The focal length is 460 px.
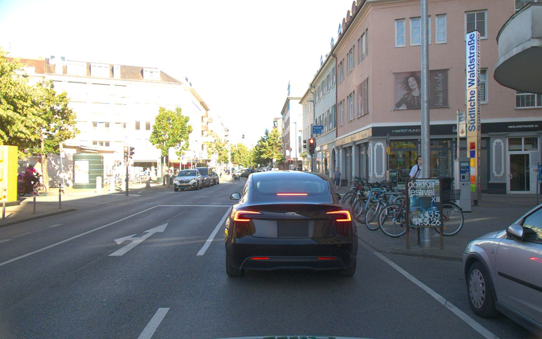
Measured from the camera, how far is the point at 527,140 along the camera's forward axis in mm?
25811

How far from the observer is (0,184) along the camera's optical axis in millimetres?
19066

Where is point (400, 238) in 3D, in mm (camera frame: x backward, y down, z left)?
(-9741, 1469, -2677)

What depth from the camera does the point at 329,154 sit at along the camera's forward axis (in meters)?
44.0

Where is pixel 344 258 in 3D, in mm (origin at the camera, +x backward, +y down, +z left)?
(-5723, 1099, -864)

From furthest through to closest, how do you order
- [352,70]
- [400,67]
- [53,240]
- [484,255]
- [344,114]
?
[344,114] > [352,70] > [400,67] > [53,240] > [484,255]

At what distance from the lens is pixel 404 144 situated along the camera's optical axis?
1254 inches

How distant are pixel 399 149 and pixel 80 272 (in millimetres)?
22997

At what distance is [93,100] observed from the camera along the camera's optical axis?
78.2m

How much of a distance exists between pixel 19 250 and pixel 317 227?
6643 mm

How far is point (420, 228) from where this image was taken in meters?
9.00

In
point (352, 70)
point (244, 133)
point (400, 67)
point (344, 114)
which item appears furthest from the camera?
point (244, 133)

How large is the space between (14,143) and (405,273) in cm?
2018

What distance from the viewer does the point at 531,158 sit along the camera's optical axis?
24854 mm

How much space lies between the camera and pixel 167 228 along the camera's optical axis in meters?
11.6

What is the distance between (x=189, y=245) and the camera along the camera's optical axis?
8.98 meters

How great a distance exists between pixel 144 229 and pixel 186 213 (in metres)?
4.15

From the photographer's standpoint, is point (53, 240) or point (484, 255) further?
point (53, 240)

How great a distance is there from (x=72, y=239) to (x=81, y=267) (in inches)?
139

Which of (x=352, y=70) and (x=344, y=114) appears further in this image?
(x=344, y=114)

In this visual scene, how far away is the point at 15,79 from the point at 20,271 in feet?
55.7

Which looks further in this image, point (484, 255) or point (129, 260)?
point (129, 260)

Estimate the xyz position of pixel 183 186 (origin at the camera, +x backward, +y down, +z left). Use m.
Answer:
(-34.00, 1.36, 6.89)
